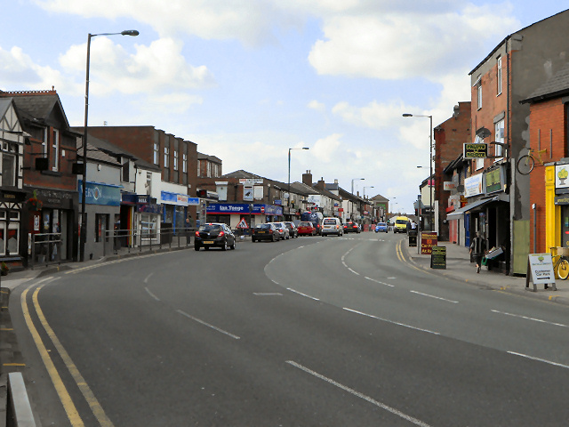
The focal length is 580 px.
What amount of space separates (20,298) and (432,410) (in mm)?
11916

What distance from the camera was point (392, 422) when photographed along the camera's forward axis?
5668 mm

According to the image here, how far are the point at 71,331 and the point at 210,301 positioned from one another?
4.54m

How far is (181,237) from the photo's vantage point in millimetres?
40719

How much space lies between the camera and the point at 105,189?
34.0m

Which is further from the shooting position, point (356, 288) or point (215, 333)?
point (356, 288)

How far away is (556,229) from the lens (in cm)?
2153

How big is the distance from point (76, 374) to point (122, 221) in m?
34.1

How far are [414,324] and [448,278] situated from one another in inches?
444

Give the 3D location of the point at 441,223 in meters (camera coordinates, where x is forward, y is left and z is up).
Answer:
(59.44, -16.03, -1.04)

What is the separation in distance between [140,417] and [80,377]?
6.03 feet

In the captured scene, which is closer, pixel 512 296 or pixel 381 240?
pixel 512 296

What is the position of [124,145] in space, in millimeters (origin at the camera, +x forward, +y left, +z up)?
(45844, 12572, 5358)

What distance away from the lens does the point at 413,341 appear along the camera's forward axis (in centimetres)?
973

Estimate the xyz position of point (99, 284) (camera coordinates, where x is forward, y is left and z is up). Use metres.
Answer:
(17.91, 5.70, -2.17)

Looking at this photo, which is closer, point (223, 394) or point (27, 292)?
point (223, 394)

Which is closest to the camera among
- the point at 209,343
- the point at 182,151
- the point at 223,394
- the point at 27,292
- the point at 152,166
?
the point at 223,394

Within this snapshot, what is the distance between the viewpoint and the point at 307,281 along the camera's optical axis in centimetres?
1966

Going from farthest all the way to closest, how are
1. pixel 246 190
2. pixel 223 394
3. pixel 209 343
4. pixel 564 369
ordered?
pixel 246 190 > pixel 209 343 > pixel 564 369 > pixel 223 394

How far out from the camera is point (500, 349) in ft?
30.1

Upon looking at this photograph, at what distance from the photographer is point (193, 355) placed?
8539 millimetres

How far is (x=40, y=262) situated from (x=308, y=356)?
18.1 m

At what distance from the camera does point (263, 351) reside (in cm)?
877
